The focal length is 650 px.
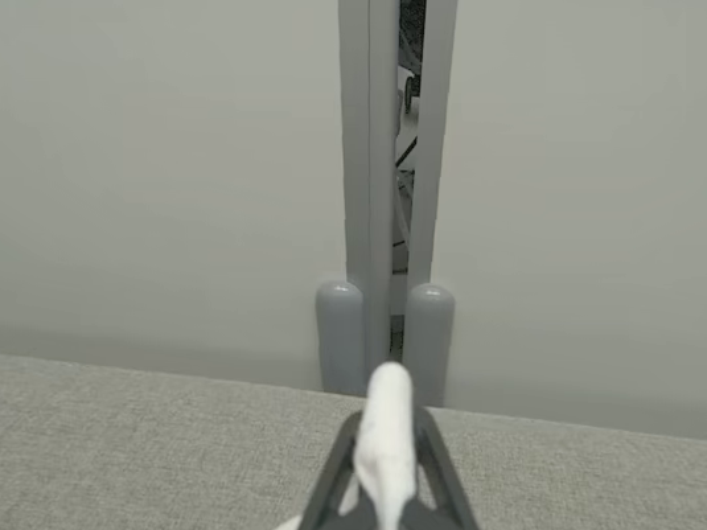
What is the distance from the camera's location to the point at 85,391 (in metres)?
0.26

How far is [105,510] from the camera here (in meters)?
0.20

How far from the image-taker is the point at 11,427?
237 mm

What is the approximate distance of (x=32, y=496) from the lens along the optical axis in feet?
0.67

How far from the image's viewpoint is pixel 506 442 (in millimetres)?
237

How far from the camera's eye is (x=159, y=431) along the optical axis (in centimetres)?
23.3

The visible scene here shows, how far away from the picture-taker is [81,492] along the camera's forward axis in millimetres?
206
